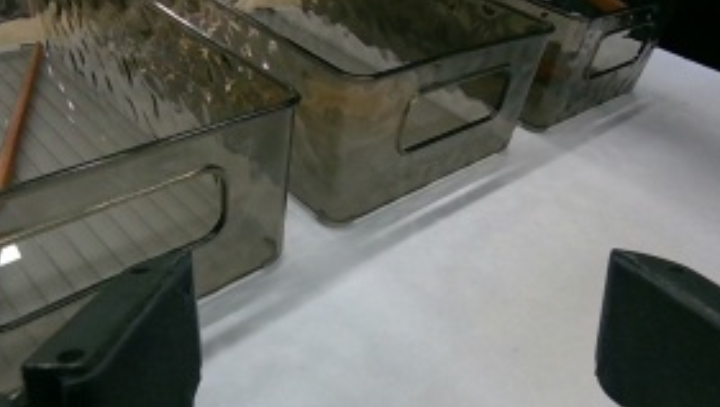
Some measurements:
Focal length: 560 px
1. What distance separates the surface at (508, 49) from the surface at (339, 121)? Answer in mm.
Around 108 mm, point to point.
2. What's the camera depth reading for the surface at (508, 49)? Answer in mm.
Looks like 285 mm.
3. I want the one farther from the camera, the surface at (564, 47) or the surface at (244, 44).
The surface at (564, 47) sits farther back.
4. The surface at (593, 313) is how far from the camera? Answer in mm.
244 mm.
5. The surface at (60, 165): how much farther than the surface at (26, 303)? Answer in mm.
It's 70 mm deeper.
6. Please report the distance between the lens and the surface at (339, 121). Answer in mm.
231 mm, roughly.
7. How far from the surface at (26, 303) is the surface at (60, 165)? Answer in mm.
I'd say 92 mm.
